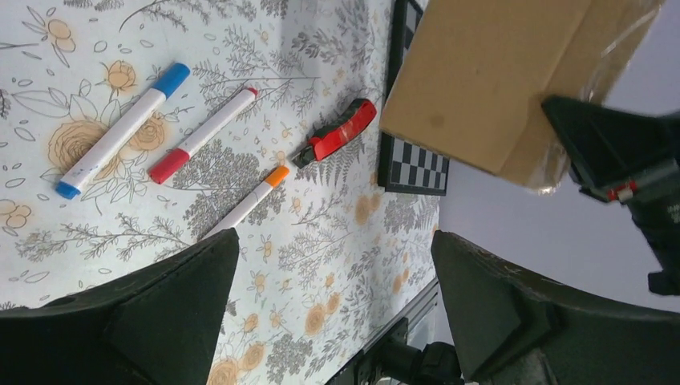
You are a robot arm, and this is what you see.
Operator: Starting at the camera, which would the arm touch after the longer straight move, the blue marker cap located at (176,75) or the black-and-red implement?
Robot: The black-and-red implement
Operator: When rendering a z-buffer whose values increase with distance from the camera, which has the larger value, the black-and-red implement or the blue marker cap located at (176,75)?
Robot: The black-and-red implement
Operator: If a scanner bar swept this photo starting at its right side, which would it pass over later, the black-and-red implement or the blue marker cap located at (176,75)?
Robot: The blue marker cap
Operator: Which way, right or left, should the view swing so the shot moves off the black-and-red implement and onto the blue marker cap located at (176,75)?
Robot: Left
